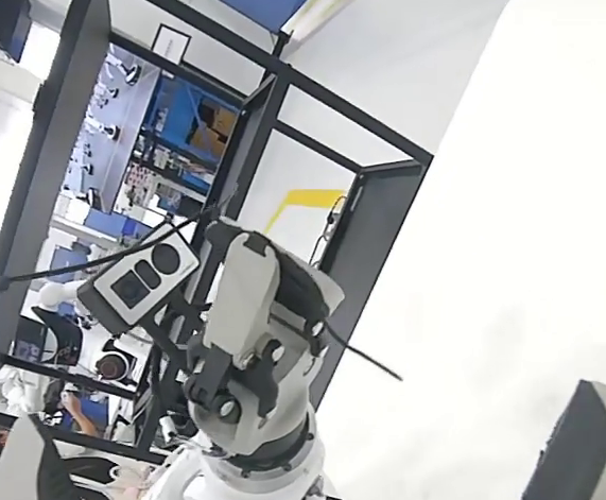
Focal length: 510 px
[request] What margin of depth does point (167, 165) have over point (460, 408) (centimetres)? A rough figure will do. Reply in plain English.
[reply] Depth-wise, point (167, 165) exceeds point (460, 408) by 470 centimeters.
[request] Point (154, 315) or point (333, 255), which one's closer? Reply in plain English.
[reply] Point (333, 255) and point (154, 315) differ in depth, and the closer of them is point (154, 315).
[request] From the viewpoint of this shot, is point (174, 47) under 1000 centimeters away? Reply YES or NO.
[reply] YES
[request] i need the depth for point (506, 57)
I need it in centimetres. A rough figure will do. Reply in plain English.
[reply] Point (506, 57) is at a depth of 62 centimeters.
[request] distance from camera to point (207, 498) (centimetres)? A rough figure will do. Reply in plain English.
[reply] Point (207, 498) appears at a camera distance of 35 centimeters.
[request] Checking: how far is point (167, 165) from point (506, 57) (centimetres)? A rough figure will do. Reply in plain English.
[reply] The distance from point (167, 165) to point (506, 57) is 479 centimeters.
